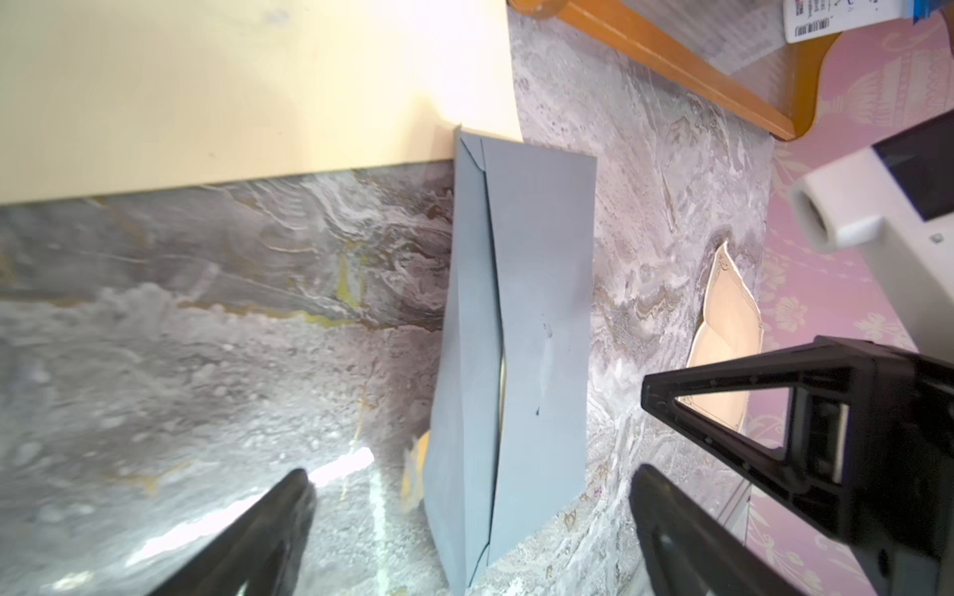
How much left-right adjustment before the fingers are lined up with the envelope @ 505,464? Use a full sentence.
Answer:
Measured sideways from the fingers, the position of the envelope @ 505,464 is 18 millimeters to the right.
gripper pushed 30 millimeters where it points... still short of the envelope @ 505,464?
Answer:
yes
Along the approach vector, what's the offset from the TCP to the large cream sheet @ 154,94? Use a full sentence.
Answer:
The forward distance from the fingertips along the tool axis to the large cream sheet @ 154,94 is 42 millimeters.
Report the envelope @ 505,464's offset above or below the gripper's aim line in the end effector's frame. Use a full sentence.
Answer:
The TCP, moving up or down in the gripper's own frame to center on the envelope @ 505,464, needs to go 83 millimeters down.
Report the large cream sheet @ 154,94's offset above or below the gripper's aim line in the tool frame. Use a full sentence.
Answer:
In the end effector frame, the vertical misalignment between the approach axis and the large cream sheet @ 154,94 is 92 millimeters up.
